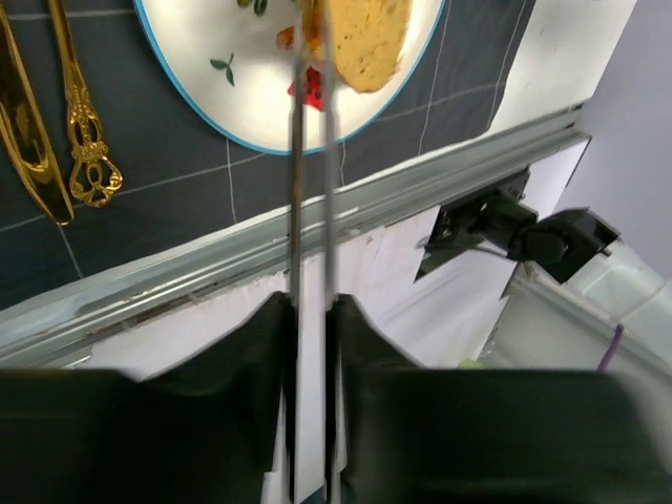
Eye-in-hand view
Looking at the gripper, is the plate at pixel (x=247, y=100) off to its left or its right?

left

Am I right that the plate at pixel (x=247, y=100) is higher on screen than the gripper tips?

yes

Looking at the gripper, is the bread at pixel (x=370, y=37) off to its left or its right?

right

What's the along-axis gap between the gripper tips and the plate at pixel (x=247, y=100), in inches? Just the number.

5.4

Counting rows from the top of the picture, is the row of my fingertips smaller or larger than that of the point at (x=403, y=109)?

larger

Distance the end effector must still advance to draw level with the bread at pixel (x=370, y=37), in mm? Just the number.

154

